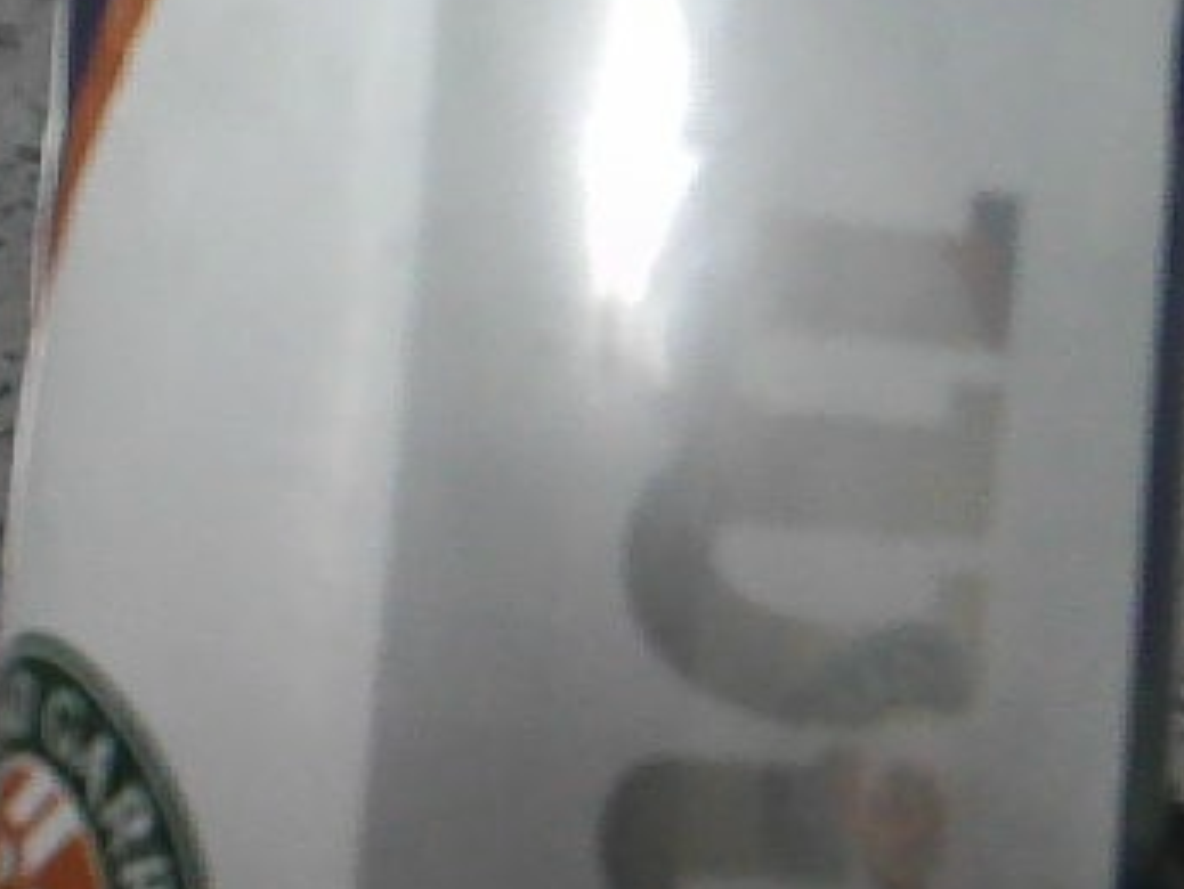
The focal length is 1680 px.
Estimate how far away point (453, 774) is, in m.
0.078
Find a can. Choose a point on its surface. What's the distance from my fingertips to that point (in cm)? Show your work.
Where the fingertips would meet: pixel (528, 860), depth ≈ 11.7 cm
Can: pixel (631, 473), depth ≈ 7.9 cm
Ahead = object depth − fingertip depth = 7.9 − 11.7 = -3.8 cm
Right of the fingertips ≈ 0.4 cm
Down from the fingertips ≈ -2.8 cm
Distance = √(ahead² + right² + down²) = √((-3.8)² + 0.4² + (-2.8)²) = 4.7 cm
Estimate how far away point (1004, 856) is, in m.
0.085
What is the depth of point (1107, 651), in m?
0.088
